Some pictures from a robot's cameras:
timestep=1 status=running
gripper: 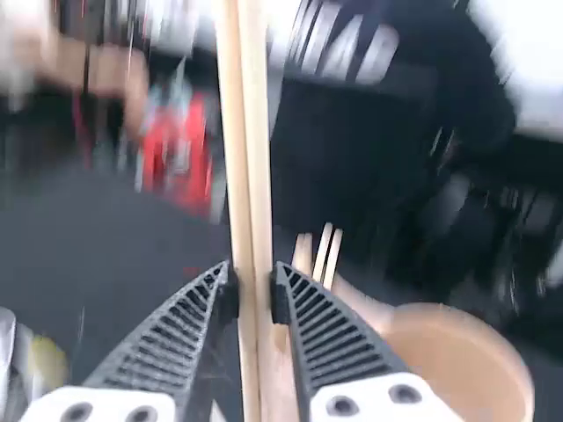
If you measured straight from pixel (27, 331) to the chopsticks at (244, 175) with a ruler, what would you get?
approx. 414 mm

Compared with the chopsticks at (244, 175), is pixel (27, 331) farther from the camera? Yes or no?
yes

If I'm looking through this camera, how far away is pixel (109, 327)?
approx. 426 mm

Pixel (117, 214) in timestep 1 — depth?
approx. 589 mm

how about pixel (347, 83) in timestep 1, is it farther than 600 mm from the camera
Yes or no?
yes

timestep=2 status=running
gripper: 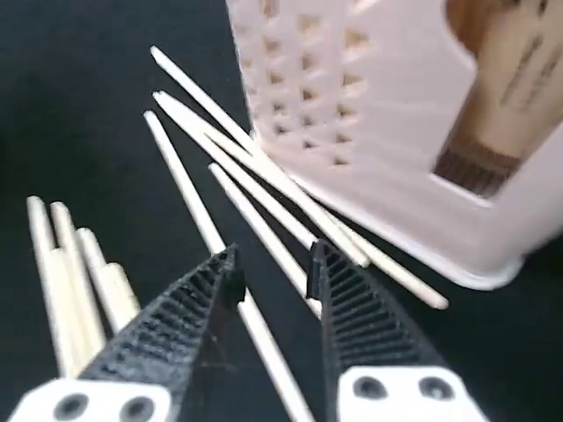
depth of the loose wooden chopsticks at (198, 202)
approx. 212 mm

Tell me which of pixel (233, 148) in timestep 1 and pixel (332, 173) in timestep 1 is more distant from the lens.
pixel (332, 173) in timestep 1

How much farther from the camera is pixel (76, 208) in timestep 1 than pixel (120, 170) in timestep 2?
352 mm

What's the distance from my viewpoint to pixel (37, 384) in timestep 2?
approx. 169 mm

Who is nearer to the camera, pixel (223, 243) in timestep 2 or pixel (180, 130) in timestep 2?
pixel (223, 243) in timestep 2

